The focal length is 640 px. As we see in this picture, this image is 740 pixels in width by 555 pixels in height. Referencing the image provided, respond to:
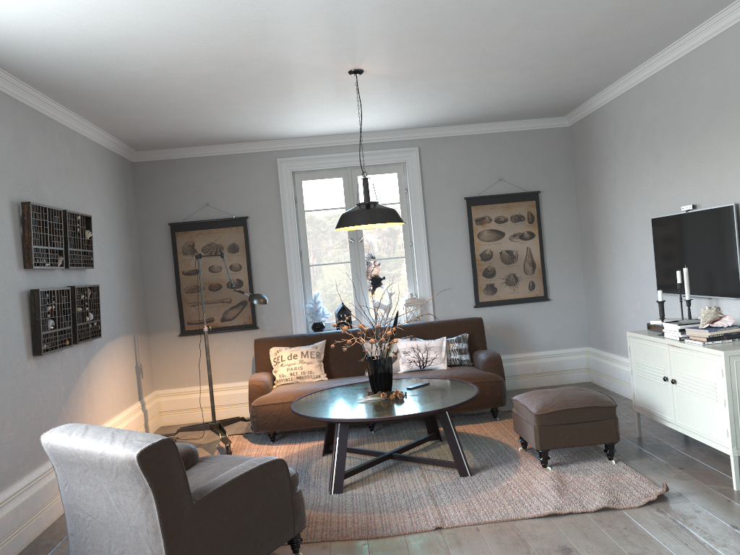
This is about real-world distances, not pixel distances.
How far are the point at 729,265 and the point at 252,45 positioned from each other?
327 centimetres

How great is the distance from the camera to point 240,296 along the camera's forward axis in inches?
253

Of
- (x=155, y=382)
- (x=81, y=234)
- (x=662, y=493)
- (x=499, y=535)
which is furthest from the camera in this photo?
(x=155, y=382)

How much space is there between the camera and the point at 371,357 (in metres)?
4.49

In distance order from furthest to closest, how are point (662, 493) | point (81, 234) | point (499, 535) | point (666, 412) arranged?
point (81, 234), point (666, 412), point (662, 493), point (499, 535)

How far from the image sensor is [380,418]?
3796 mm

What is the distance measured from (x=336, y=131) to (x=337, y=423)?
3.23 m

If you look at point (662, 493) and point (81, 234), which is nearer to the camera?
point (662, 493)

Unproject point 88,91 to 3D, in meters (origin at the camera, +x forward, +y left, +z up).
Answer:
(4.31, 1.89, 1.22)

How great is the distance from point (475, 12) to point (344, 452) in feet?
8.89

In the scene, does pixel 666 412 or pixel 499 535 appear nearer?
pixel 499 535

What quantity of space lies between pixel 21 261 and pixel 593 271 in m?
5.00

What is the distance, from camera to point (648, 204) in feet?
16.9

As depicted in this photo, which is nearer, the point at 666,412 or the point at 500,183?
the point at 666,412

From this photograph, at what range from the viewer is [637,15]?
3837 millimetres

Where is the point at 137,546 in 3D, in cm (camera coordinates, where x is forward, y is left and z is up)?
(257, 93, -110)

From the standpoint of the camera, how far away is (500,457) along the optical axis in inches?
172

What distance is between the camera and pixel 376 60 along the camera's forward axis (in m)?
4.22

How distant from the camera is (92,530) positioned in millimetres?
2781

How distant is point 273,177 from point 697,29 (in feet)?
12.9

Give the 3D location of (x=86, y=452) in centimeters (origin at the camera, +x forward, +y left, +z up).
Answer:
(262, 116, -73)

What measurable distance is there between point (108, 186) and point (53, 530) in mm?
2953

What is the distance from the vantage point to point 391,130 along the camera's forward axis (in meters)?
6.45
